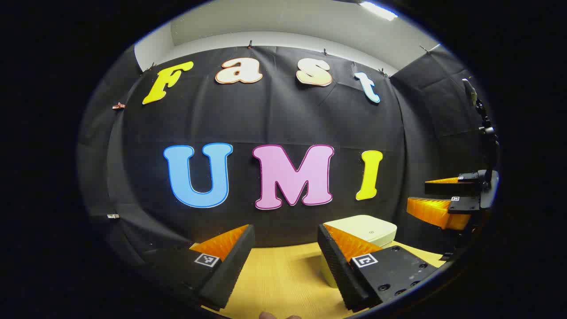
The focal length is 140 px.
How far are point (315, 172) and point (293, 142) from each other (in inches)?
6.85

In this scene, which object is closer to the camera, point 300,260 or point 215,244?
point 215,244

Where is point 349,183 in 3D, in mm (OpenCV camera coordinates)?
(315, 111, 632)

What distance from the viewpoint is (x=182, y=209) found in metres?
0.514

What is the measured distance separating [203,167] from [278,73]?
0.645 metres

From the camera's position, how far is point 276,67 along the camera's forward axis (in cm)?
60.5

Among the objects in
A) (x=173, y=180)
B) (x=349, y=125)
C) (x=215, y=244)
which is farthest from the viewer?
(x=349, y=125)

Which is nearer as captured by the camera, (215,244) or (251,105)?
(215,244)

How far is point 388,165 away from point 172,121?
119.7 centimetres

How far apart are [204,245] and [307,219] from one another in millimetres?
618

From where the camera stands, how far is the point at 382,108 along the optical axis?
666 mm

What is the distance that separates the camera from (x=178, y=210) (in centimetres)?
50.9

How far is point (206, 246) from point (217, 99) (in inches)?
26.91

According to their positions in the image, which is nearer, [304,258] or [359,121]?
[304,258]

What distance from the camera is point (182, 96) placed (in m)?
0.517

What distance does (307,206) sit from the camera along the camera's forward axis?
24.20 inches

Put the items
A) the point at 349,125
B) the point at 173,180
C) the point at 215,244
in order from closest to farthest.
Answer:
the point at 215,244 → the point at 173,180 → the point at 349,125

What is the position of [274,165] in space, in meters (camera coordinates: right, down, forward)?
(-0.044, 0.011, 0.584)

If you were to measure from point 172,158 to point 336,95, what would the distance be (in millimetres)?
893

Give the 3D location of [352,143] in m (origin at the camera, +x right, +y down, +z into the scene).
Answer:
(0.333, -0.114, 0.638)

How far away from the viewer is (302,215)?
2.024 feet

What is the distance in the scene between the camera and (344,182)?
0.630 m

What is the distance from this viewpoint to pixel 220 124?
55.1 centimetres
